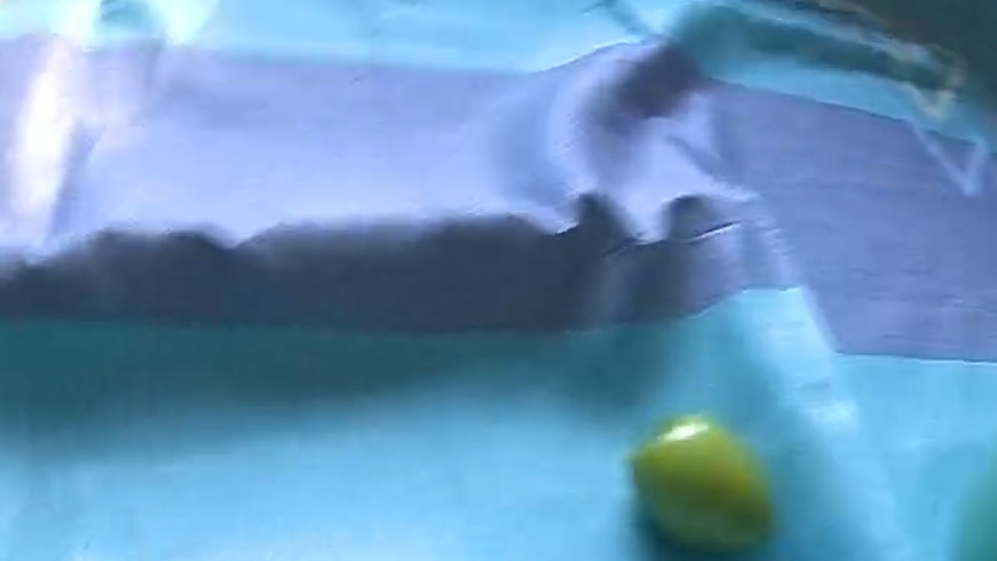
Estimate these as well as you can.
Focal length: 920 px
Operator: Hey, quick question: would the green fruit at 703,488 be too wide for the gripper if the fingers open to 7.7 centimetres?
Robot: No
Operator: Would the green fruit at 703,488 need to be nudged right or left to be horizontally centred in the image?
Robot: left
